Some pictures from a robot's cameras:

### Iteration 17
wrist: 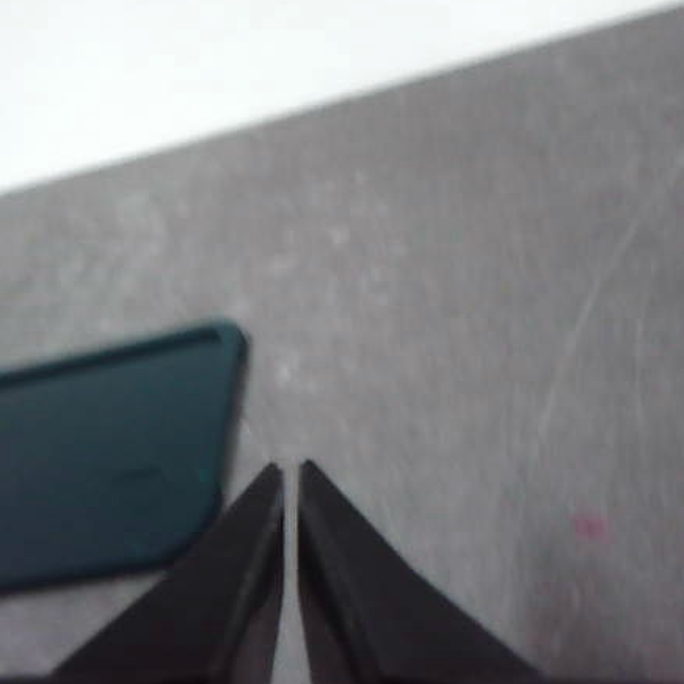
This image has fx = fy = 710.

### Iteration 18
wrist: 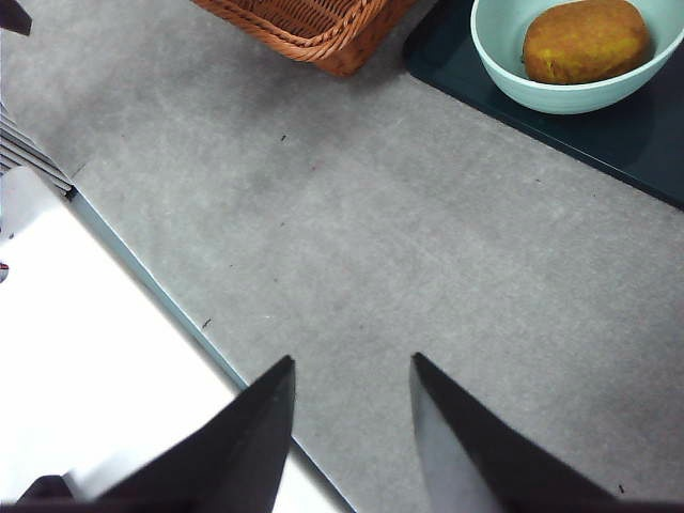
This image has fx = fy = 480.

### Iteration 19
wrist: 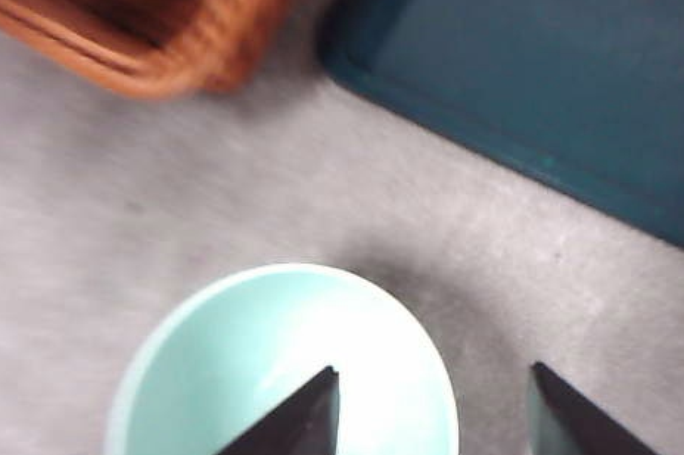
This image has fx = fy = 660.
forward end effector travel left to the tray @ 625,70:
19 centimeters.
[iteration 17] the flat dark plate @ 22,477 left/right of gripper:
Left.
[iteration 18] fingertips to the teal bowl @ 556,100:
22 centimeters.
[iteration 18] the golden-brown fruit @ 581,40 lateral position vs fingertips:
Right by 13 centimeters.
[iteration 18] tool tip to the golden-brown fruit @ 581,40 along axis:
20 centimeters.
